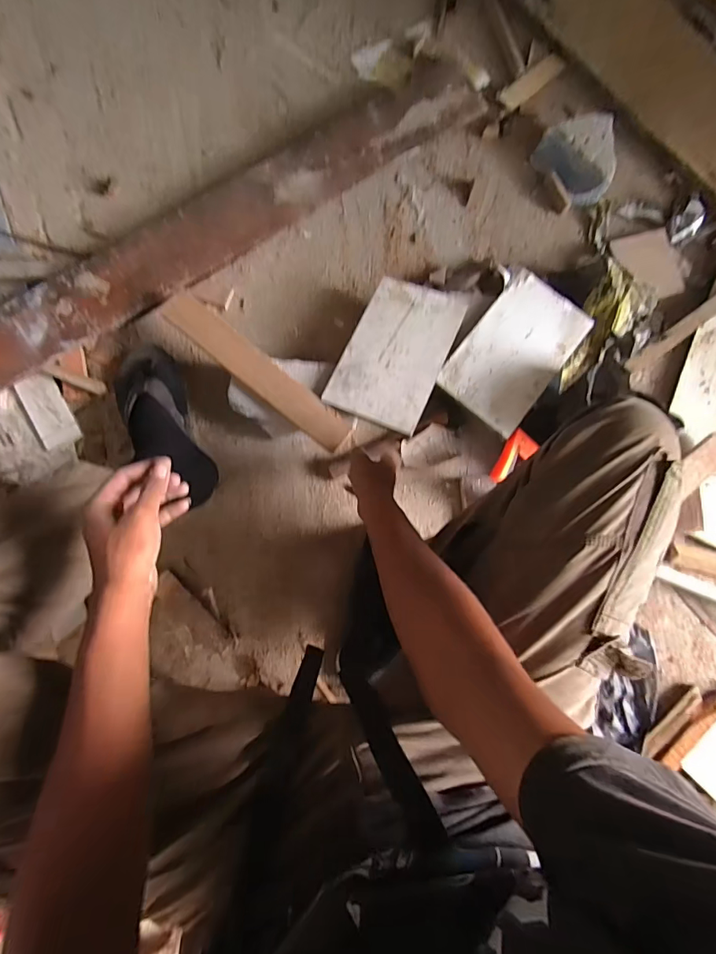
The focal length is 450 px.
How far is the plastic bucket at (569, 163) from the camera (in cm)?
82.2
